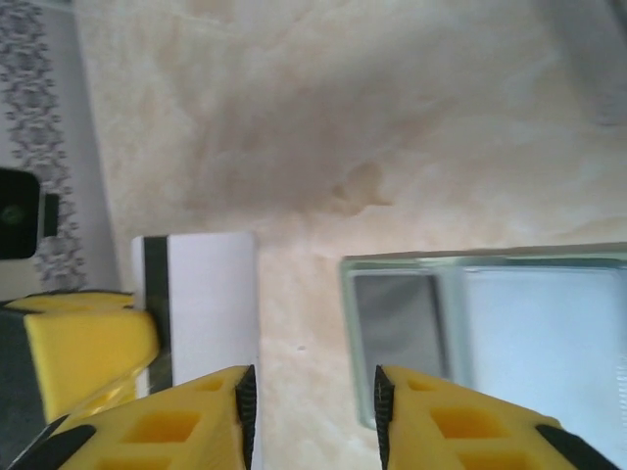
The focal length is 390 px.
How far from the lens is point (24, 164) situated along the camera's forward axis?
592mm

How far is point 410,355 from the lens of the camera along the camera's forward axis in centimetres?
20.5

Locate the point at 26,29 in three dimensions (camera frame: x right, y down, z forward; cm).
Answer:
(-46.0, -33.6, 61.3)

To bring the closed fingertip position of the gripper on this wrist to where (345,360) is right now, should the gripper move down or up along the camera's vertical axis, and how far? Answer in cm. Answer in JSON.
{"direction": "down", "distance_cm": 4.4}

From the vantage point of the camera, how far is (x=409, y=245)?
7.95 inches

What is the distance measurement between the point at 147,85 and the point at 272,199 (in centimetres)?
25.7

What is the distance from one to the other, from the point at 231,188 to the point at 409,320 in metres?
0.191

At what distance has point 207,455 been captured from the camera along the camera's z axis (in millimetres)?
58

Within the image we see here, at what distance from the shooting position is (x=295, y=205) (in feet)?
0.875

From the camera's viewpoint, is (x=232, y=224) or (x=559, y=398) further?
(x=232, y=224)

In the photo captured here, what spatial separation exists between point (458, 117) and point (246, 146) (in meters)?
0.175

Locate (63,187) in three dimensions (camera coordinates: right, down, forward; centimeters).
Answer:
(-40.7, -8.4, 62.1)

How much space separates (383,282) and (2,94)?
0.682 m

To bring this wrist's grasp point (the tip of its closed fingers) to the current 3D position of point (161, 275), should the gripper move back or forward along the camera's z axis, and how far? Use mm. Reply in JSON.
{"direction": "forward", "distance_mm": 38}

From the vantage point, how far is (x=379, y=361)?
0.223m

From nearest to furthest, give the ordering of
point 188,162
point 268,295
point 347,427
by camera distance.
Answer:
point 347,427
point 268,295
point 188,162

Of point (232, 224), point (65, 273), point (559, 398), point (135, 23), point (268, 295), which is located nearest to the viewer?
point (559, 398)

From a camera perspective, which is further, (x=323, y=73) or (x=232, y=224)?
(x=232, y=224)

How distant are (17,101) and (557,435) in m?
0.774

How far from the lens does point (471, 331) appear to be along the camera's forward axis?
175mm

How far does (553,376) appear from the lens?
151 mm

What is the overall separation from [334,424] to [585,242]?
19.8 cm

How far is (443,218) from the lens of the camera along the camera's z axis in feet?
0.611

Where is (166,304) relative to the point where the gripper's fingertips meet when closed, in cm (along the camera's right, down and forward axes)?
(-5.1, -1.3, 3.8)

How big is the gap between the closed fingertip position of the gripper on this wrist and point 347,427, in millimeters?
190

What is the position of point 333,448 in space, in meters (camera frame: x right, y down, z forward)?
(0.014, 0.149, 0.272)

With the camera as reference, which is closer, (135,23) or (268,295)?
(268,295)
